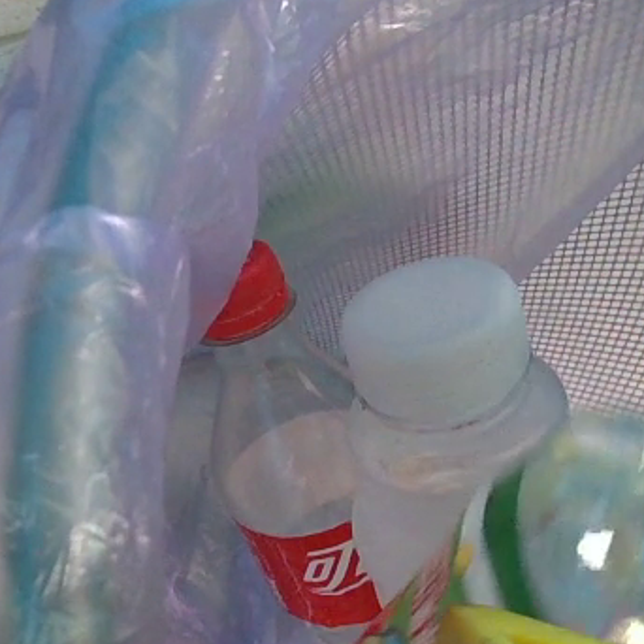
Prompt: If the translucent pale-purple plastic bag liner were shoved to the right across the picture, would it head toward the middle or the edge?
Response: The middle.

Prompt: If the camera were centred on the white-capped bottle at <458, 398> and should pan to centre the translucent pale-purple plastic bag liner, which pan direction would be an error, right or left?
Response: Right.

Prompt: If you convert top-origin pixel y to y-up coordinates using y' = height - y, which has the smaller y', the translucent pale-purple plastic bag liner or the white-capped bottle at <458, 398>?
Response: The white-capped bottle.

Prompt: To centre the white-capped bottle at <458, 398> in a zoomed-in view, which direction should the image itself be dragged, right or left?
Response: Left.

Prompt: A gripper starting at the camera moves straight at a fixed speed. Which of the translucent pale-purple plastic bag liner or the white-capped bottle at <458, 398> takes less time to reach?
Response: The translucent pale-purple plastic bag liner.

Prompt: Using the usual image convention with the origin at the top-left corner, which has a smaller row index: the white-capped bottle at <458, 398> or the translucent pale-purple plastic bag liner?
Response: The translucent pale-purple plastic bag liner.

